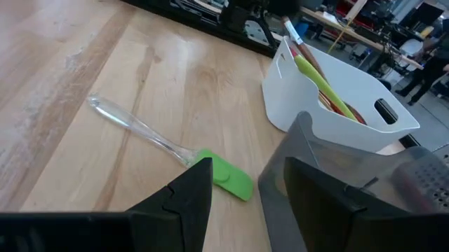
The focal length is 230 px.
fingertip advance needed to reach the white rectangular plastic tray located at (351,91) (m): 0.278
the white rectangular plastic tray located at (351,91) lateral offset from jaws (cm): right by 19.8
